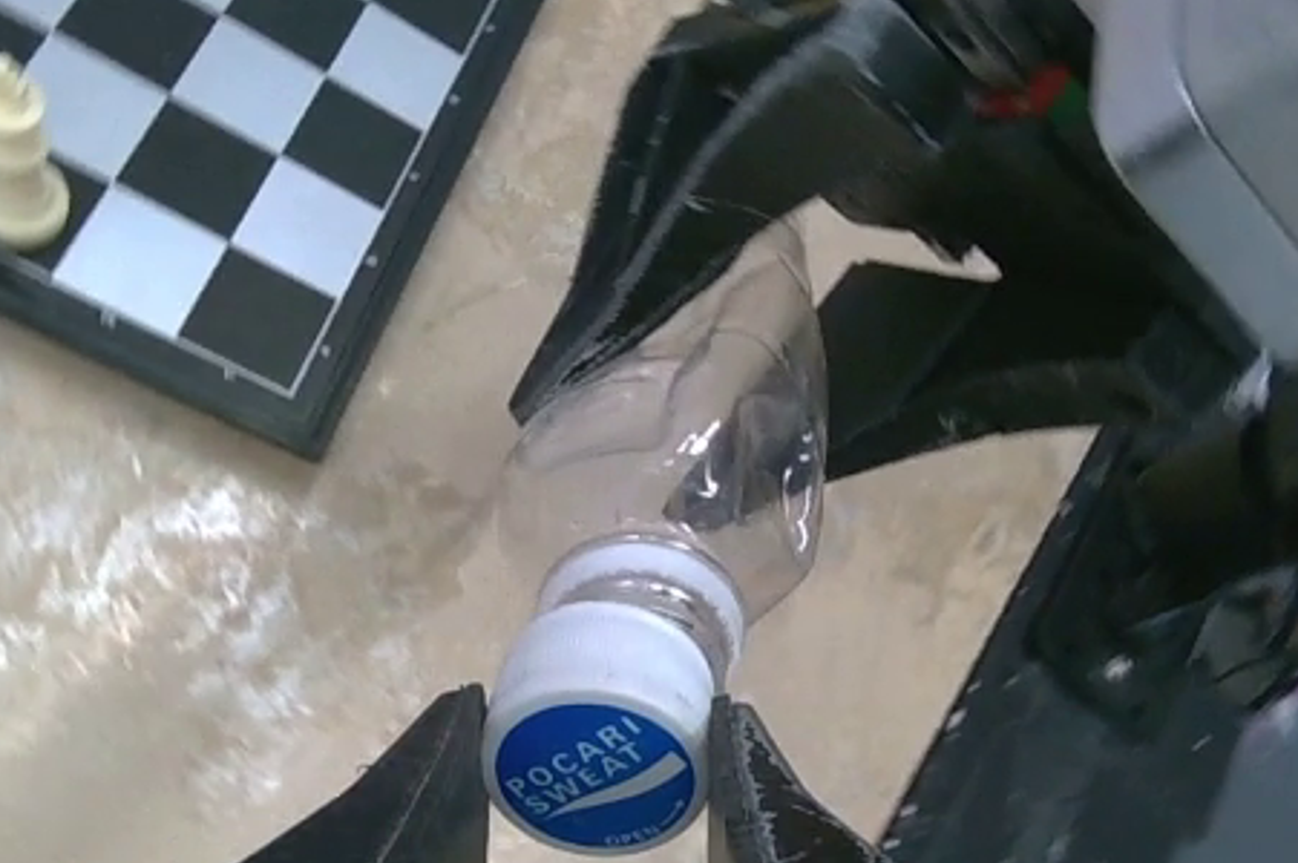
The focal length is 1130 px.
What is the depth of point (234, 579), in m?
0.328
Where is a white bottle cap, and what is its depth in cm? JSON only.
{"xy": [597, 723], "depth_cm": 13.1}
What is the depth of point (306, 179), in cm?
34.9
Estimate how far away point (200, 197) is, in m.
0.332
